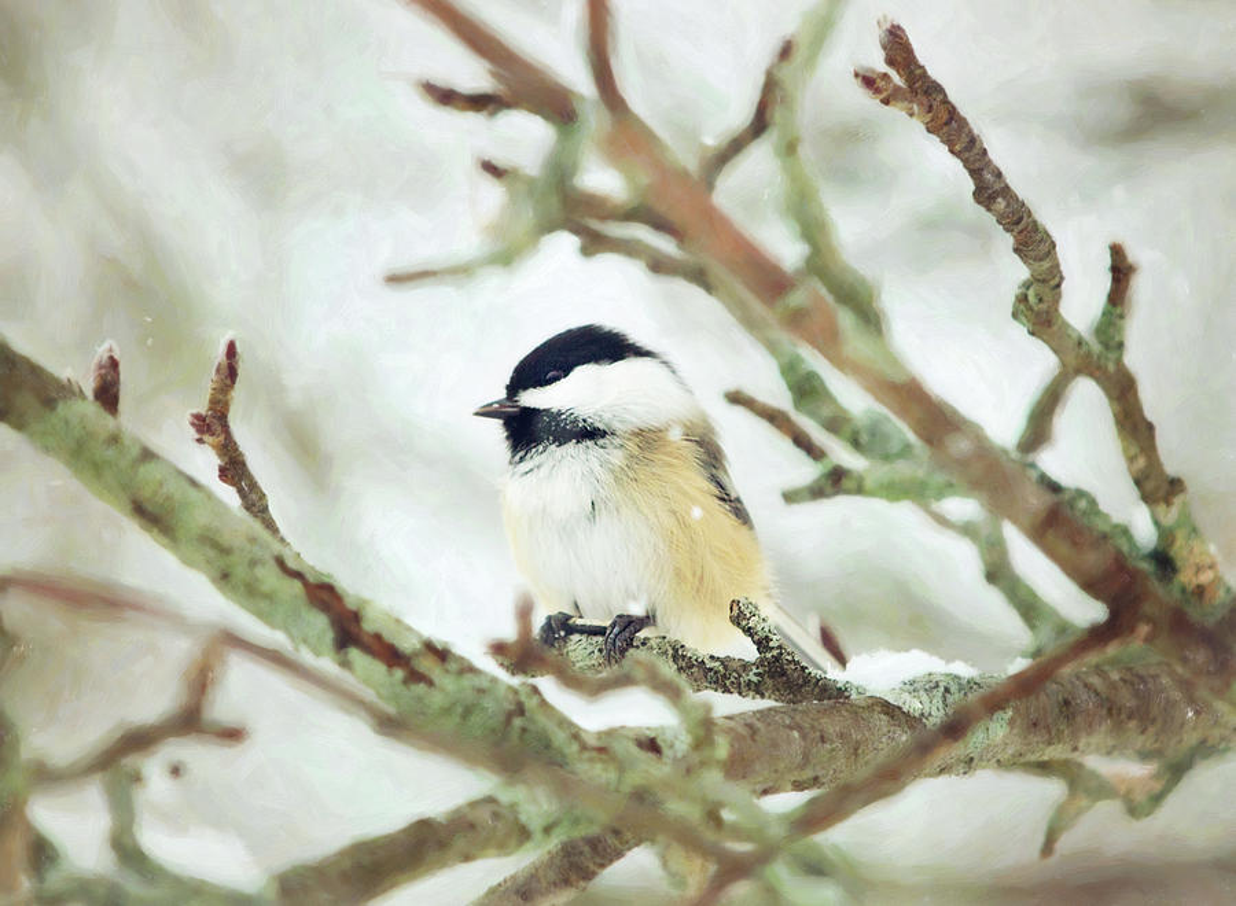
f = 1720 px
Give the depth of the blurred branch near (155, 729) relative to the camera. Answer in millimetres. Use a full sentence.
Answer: The distance between the lens and the blurred branch near (155, 729) is 295 mm.
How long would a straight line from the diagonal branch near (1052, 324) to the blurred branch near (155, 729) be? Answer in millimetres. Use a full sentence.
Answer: Measured in 3D, the distance from the diagonal branch near (1052, 324) to the blurred branch near (155, 729) is 175 mm.
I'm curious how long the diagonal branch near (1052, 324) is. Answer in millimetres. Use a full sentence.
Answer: Taking its longest dimension, the diagonal branch near (1052, 324) measures about 125 mm.
